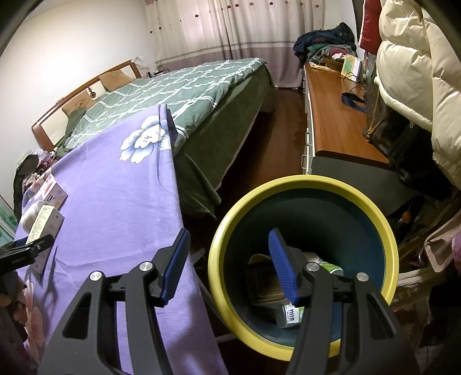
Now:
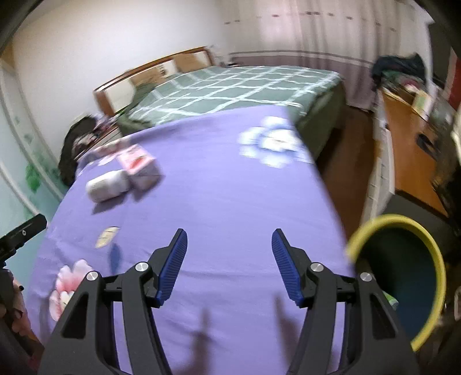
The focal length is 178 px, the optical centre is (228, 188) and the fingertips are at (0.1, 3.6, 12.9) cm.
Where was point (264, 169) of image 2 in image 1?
[131, 167]
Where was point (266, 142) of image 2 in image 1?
[139, 142]
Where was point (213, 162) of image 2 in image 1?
[99, 173]
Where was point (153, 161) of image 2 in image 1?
[55, 184]
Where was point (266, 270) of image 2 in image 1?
[116, 256]
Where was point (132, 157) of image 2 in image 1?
[46, 185]
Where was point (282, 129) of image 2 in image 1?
[155, 125]
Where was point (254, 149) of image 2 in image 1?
[130, 151]
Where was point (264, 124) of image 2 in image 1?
[143, 125]
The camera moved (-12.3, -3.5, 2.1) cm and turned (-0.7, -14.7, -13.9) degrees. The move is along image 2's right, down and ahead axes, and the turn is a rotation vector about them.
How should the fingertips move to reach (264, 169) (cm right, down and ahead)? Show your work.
Same point in image 1: (131, 167)
Lens distortion: too large to triangulate
Depth ≈ 24.9 cm
Right of the camera = (x - centre x) × depth / focal length = (264 - 228) × 24.9 / 178 = 5.0 cm
Down from the camera = (y - centre y) × depth / focal length = (169 - 188) × 24.9 / 178 = -2.7 cm
From the fingertips = (right, down, depth) - fingertips = (5.0, -2.7, 24.9) - (0.1, 3.6, 12.9) = (4.9, -6.3, 12.0) cm
Is that point where the fingertips would close? no
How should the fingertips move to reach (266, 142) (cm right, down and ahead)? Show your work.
Same point in image 1: (139, 142)
Lens distortion: too large to triangulate
Depth ≈ 28.9 cm
Right of the camera ≈ 6.4 cm
Down from the camera ≈ -7.8 cm
From the fingertips = (right, down, depth) - fingertips = (6.4, -7.8, 28.9) - (0.1, 3.6, 12.9) = (6.3, -11.4, 16.0) cm
Is that point where the fingertips would close? no
